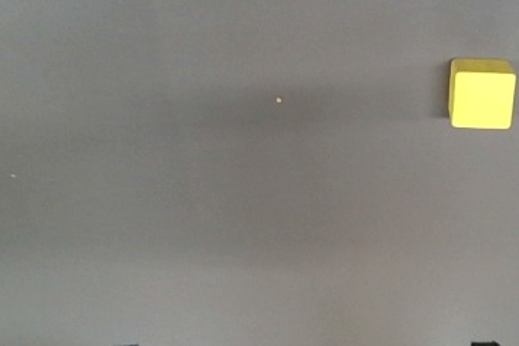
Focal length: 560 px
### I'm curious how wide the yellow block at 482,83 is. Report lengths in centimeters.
5.2 centimetres

